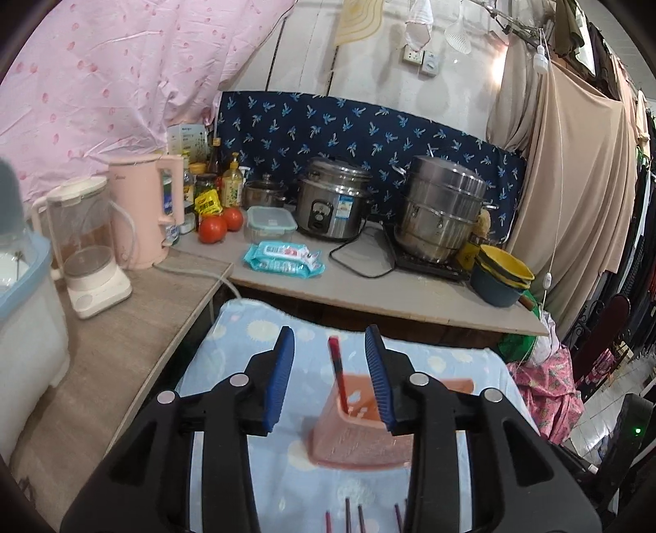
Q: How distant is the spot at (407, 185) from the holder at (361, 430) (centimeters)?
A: It's about 73.8 cm.
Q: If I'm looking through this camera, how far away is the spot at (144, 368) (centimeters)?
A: Looks like 26.7 cm.
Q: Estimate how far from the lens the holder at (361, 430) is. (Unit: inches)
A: The camera is 8.1 in from the holder at (361, 430).
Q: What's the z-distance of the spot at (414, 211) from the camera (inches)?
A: It's roughly 29.2 in from the lens.
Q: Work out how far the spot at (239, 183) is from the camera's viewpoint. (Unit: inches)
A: I'd estimate 34.6 in.
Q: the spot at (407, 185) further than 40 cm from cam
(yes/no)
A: yes
